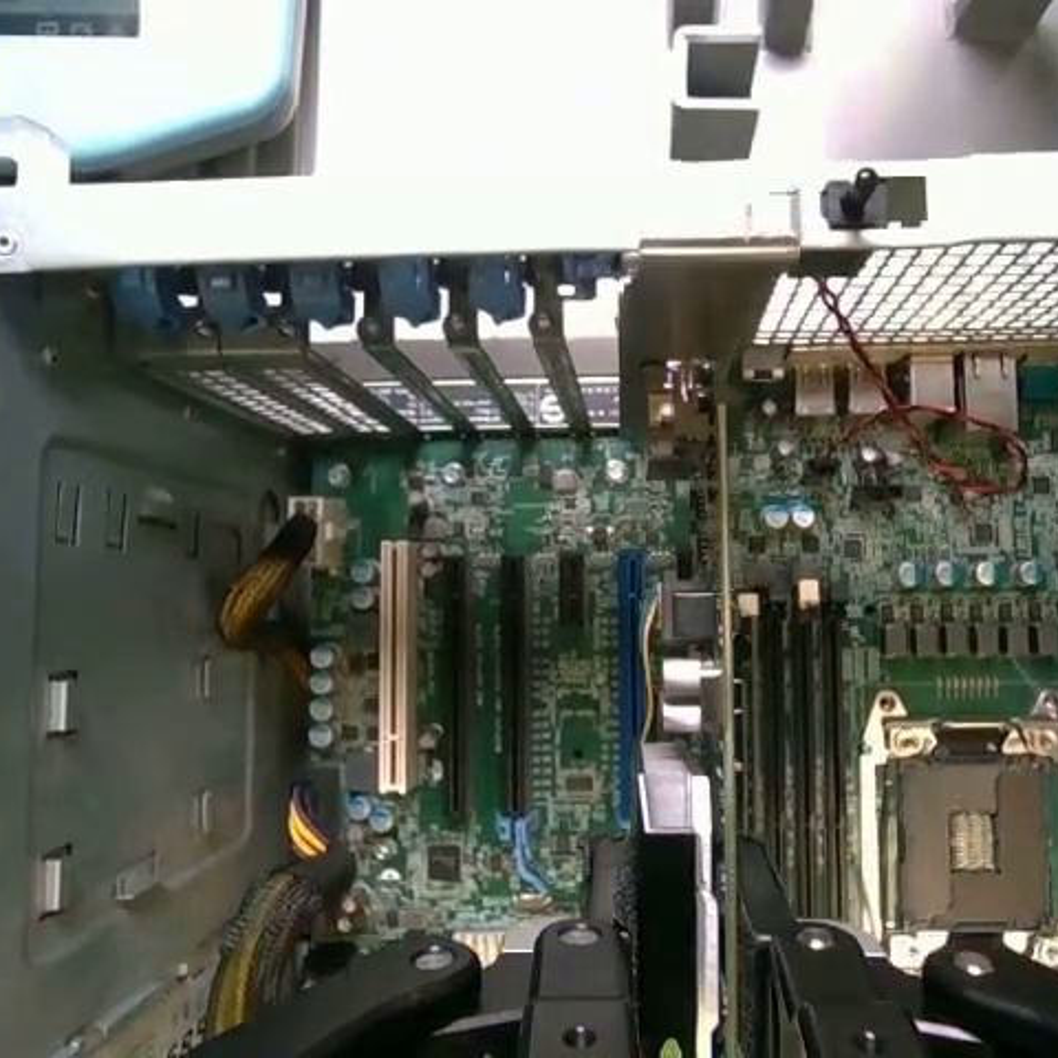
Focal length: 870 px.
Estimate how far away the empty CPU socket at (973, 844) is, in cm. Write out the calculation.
Physical span ≈ 5.0 cm
Opposite edges: (899, 846), (1045, 843)
Apparent span = √((1045 - 899)² + (846 - 843)²) = 146 px
Distance = focal length × physical span / apparent span = 870 × 5.0 / 146 = 29.8 cm
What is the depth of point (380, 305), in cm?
20.6
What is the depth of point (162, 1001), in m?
0.23
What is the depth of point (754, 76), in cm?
31.1
